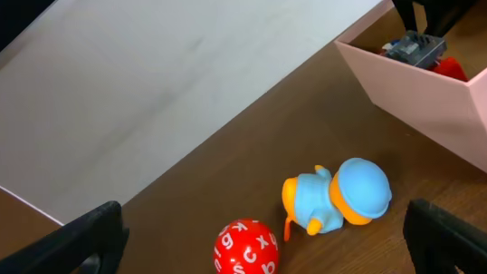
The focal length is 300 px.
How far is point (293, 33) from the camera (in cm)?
59.9
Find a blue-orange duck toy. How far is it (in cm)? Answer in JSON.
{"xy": [324, 200], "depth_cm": 27.6}
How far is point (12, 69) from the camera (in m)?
0.543
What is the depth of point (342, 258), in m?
0.260
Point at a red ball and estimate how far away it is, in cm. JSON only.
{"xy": [245, 255], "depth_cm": 26.1}
